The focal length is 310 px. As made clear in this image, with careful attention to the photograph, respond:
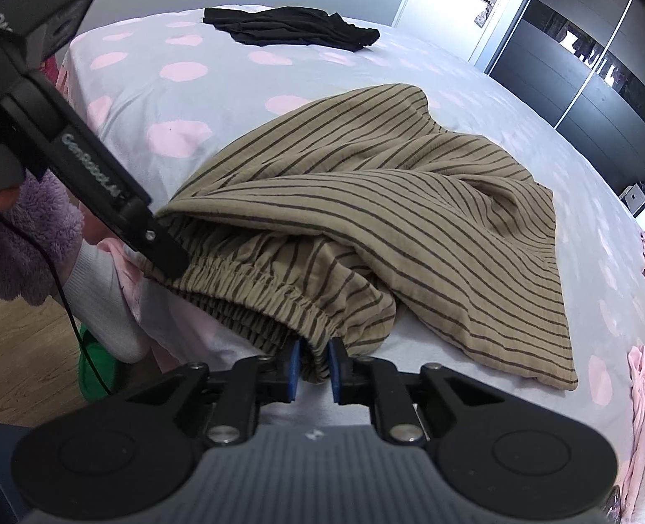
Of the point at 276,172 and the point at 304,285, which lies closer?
the point at 304,285

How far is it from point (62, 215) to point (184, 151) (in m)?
0.13

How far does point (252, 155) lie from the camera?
0.21 metres

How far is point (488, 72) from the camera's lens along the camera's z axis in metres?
1.90

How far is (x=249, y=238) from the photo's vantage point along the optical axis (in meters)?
0.16

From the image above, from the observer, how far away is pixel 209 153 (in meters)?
0.26

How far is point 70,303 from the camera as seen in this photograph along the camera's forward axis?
0.23 metres

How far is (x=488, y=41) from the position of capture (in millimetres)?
1717

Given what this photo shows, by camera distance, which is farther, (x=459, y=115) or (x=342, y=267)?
(x=459, y=115)

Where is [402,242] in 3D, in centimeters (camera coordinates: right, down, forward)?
(5.0, -1.2, 18.8)

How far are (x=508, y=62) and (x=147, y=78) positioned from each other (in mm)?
2593

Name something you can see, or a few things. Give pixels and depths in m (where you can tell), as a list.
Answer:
- wood floor [26,356]
- black garment [291,27]: 0.530 m
- waistband [259,281]: 0.153 m
- dark wardrobe [591,73]

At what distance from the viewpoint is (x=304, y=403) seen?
15.5 centimetres

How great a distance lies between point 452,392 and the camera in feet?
0.23

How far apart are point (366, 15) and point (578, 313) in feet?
8.63

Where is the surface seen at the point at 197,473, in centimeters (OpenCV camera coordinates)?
(-2.2, 3.7, 4.2)

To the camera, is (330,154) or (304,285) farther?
(330,154)

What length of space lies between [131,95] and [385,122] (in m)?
0.31
